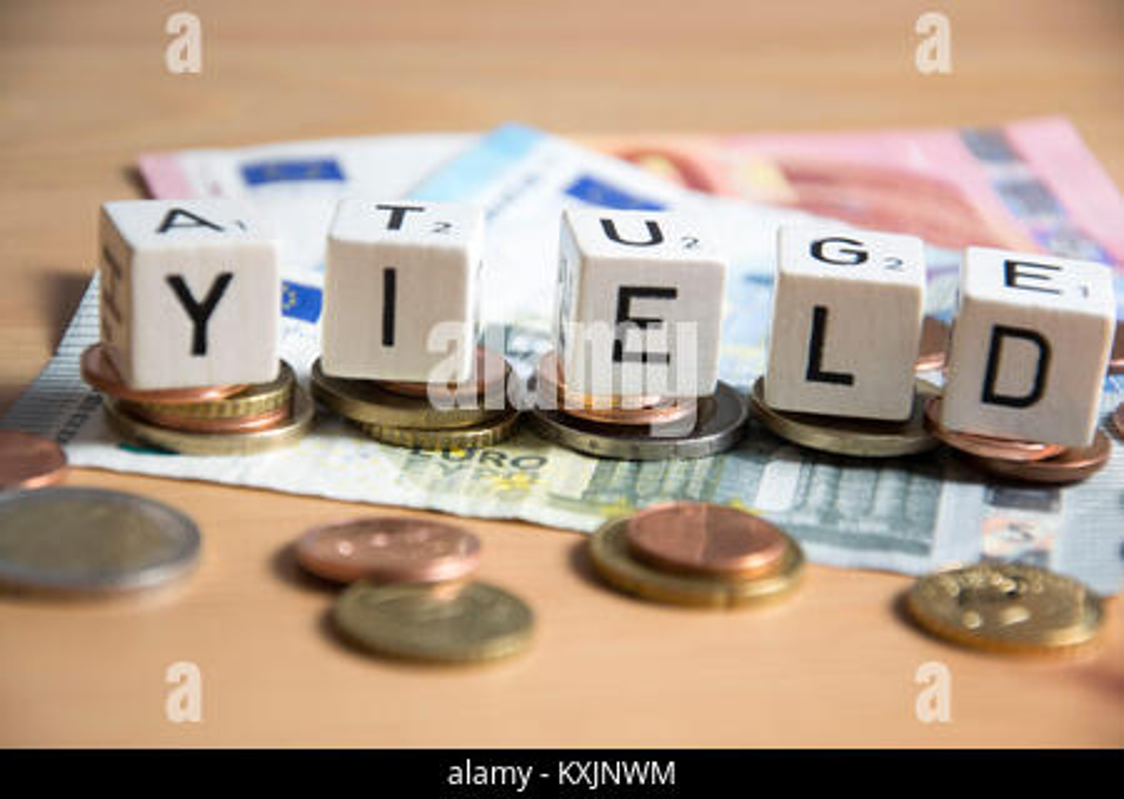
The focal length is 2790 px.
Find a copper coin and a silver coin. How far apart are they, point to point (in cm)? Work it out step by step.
Copper coin: pixel (388, 550), depth ~ 31.5 cm
Silver coin: pixel (653, 443), depth ~ 34.3 cm
Offset in the image plane ~ 3.3 cm
Depth offset = 34.3 - 31.5 = 2.8 cm
Straight-line distance = sqrt(offset in the image plane**2 + depth offset**2) = sqrt(3.3**2 + 2.8**2) = 4.3 cm
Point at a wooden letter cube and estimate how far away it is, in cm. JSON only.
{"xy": [1030, 348], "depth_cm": 33.4}
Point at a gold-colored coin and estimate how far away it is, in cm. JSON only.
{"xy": [683, 583], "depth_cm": 31.5}
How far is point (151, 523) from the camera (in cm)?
31.9
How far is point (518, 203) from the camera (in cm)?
43.4
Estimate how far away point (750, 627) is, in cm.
31.3
